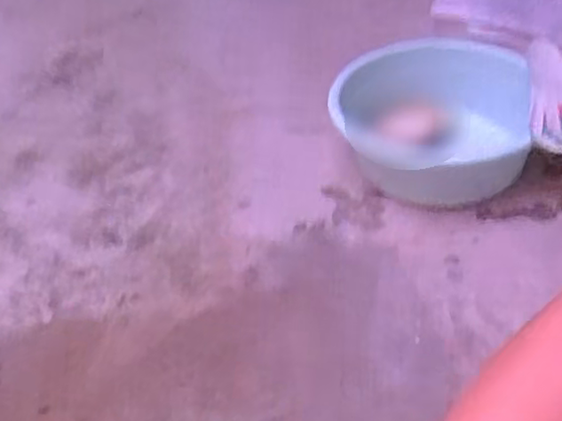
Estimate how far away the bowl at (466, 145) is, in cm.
100.0
